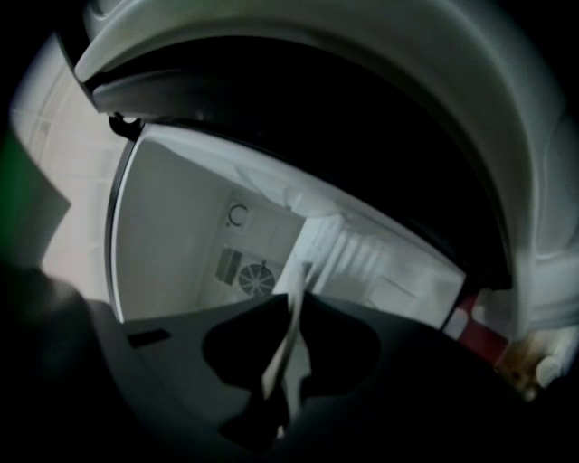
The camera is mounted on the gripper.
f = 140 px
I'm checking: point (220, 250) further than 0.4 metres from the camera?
no
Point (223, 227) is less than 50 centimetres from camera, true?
yes
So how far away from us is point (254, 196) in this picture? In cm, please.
approx. 28.0 centimetres
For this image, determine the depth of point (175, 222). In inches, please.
approx. 6.7 inches
